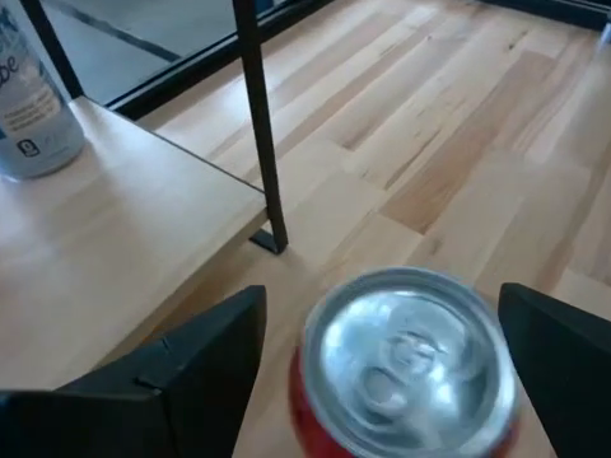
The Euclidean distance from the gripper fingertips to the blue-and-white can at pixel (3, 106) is 0.243 meters.
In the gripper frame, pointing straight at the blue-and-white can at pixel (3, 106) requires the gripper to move up.
